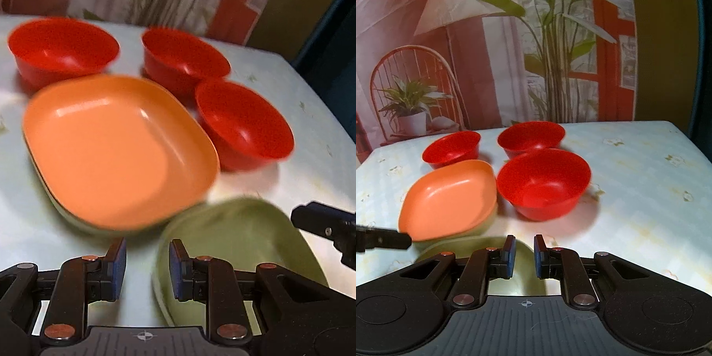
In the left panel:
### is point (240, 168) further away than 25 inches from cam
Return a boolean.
False

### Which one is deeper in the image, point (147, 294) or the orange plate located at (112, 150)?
orange plate located at (112, 150)

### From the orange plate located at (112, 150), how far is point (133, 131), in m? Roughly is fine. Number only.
0.03

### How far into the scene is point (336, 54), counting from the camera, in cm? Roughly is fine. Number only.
55

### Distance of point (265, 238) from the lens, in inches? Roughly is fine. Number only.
8

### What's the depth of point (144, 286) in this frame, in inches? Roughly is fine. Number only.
7

